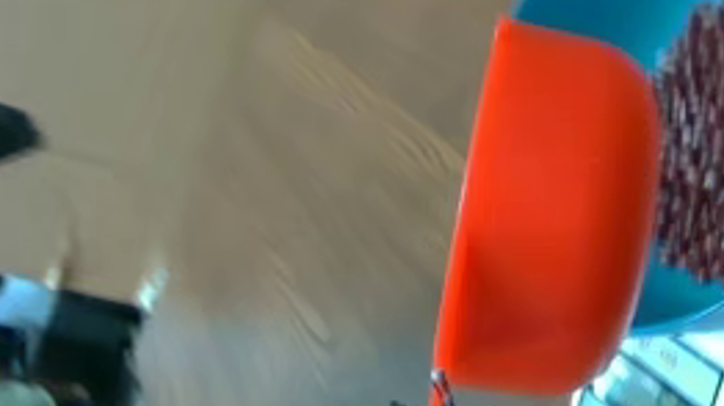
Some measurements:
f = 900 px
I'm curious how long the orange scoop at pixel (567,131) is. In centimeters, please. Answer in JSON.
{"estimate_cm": 5.7}
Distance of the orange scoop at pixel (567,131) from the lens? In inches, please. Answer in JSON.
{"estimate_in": 5.2}
